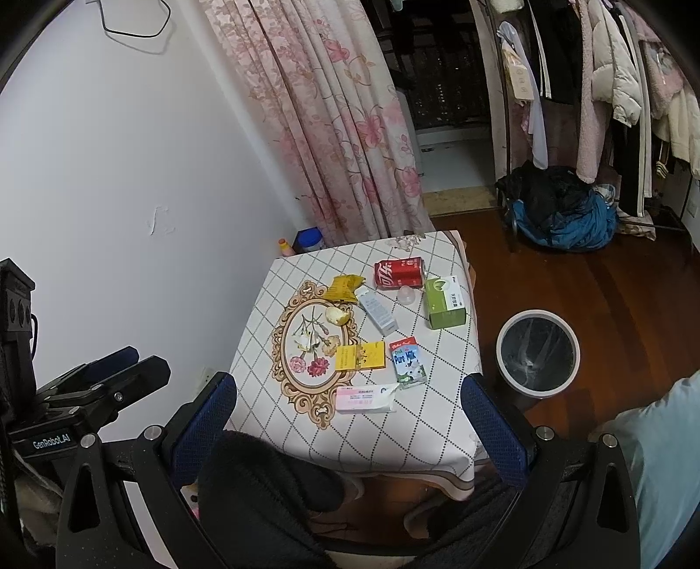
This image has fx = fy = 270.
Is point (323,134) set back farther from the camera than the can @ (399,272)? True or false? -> True
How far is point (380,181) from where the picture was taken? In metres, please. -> Approximately 1.177 m
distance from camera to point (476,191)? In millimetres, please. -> Approximately 1509 mm
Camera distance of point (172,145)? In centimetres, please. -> Approximately 73.0 cm
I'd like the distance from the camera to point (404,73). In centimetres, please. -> Approximately 186.8 cm
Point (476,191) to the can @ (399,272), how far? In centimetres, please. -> Approximately 133.9 cm
